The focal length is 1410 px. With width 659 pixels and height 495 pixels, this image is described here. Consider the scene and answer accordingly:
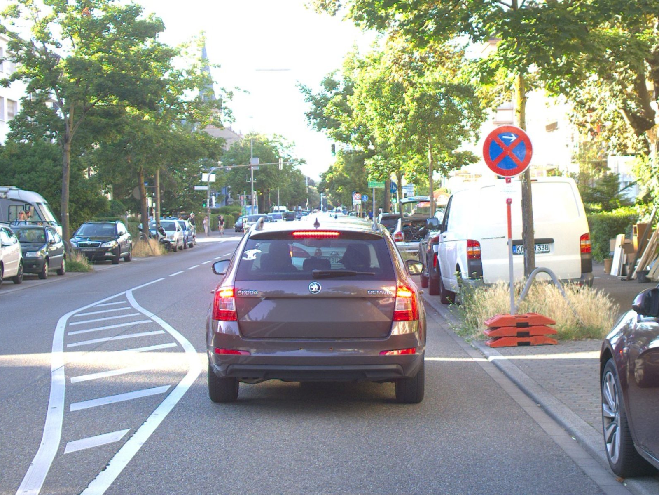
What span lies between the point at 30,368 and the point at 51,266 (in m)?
23.0

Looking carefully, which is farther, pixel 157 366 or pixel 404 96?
pixel 404 96

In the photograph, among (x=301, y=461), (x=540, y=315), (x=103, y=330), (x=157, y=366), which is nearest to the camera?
(x=301, y=461)

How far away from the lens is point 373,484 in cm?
809

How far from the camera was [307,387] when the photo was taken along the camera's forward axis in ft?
34.1

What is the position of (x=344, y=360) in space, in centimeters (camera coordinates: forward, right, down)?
(1017, 11, 81)

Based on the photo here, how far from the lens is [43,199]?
58461mm

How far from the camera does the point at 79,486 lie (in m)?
7.94

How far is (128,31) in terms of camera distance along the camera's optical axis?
1673 inches

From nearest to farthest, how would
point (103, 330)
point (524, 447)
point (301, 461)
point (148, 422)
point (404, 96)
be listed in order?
point (301, 461) → point (524, 447) → point (148, 422) → point (103, 330) → point (404, 96)

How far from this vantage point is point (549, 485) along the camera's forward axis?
26.5ft

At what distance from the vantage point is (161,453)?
9027 mm

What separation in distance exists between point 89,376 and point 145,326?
20.3 feet

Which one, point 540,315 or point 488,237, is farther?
point 488,237

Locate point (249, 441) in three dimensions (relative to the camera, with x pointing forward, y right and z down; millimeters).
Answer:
(9538, -537, 1301)

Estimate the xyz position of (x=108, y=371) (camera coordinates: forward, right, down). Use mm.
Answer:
(13676, -2131, 1194)

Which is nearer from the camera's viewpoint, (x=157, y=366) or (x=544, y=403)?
(x=544, y=403)

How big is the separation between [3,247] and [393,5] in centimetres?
1727

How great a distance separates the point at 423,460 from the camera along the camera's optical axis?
8.86 m

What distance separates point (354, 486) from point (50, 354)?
327 inches

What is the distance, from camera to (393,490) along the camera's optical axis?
796 centimetres

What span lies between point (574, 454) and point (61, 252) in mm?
29389

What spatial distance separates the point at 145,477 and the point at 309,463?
1110mm
